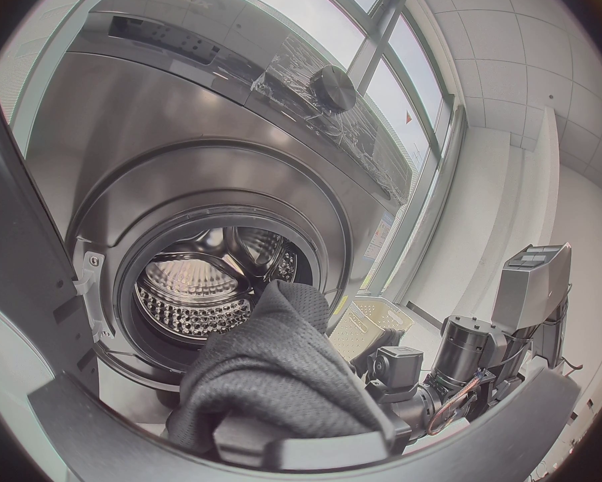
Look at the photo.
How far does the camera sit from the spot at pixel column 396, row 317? 0.874 meters
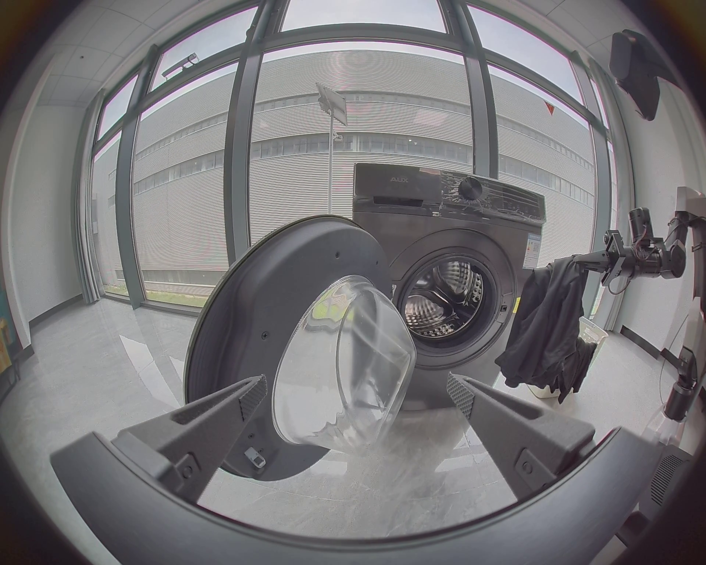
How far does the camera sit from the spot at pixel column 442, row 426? 0.580 meters
